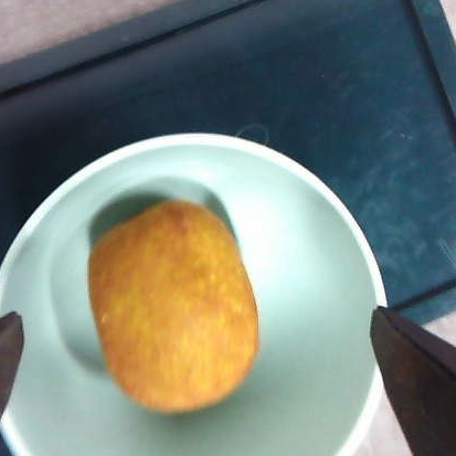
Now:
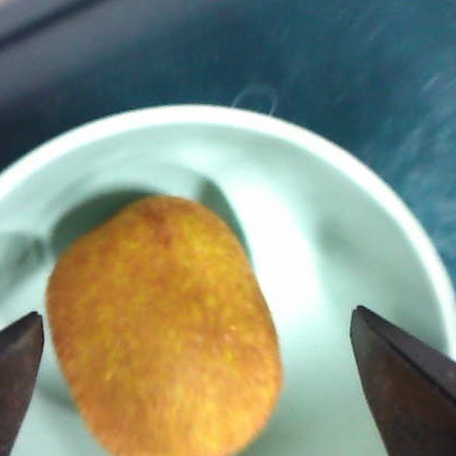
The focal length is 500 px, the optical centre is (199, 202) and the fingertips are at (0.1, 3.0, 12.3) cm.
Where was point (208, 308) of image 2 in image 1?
[210, 282]
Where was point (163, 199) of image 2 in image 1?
[181, 202]
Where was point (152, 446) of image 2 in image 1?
[161, 384]
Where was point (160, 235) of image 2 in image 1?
[179, 227]
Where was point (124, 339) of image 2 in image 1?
[147, 300]
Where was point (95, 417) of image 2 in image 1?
[118, 358]
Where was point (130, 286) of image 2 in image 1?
[154, 262]
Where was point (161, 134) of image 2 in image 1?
[180, 153]
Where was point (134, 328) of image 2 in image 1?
[155, 292]
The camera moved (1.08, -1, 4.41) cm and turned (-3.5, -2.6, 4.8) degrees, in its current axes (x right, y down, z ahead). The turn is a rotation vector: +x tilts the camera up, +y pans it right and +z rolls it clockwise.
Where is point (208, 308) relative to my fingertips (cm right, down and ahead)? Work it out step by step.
Match in image 1: (210, 282)
Lens distortion: small
With the camera's turn undone = (210, 282) rotated by (3.5, 2.6, -4.8) degrees = (238, 249)
Shift in y = 249 − 308 = -59 px
Pixels from centre = 249 − 202 = 47 px
Depth = (focal length × move down − pixels from centre × move ahead) ÷ shift = (500 × (-1) − 47 × 4.41) ÷ (-59) = (-500 − 207.27) ÷ (-59) = -707.27 ÷ (-59) = 12.0 cm
Right of the camera = (x − centre x) × depth ÷ focal length = (208 − 199) × 12.0 ÷ 500 = 0.2 cm
Down from the camera = (y − centre y) × depth ÷ focal length = (308 − 202) × 12.0 ÷ 500 = 2.5 cm
Offset = (right, down, depth) − fingertips = (0.2, 2.5, 12.0) − (0.1, 3.0, 12.3) = (0.1, -0.5, -0.3) cm
Is that point where the fingertips would close? yes
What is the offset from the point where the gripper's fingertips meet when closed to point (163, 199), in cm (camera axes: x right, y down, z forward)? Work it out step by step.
Match in image 1: (181, 202)
Lens distortion: small
With the camera's turn undone = (181, 202) rotated by (3.5, 2.6, -4.8) degrees = (202, 172)
Shift in x = 202 − 163 = 39 px
Pixels from centre = 202 − 199 = 3 px
Depth = (focal length × move right − pixels from centre × move ahead) ÷ shift = (500 × 1.08 − 3 × 4.41) ÷ 39 = (540 − 13.23) ÷ 39 = 526.77 ÷ 39 = 13.5 cm
Right of the camera = (x − centre x) × depth ÷ focal length = (163 − 199) × 13.5 ÷ 500 = -1.0 cm
Down from the camera = (y − centre y) × depth ÷ focal length = (199 − 202) × 13.5 ÷ 500 = -0.1 cm
Offset = (right, down, depth) − fingertips = (-1.0, -0.1, 13.5) − (0.1, 3.0, 12.3) = (-1.1, -3.1, 1.2) cm
Is that point where the fingertips would close? no
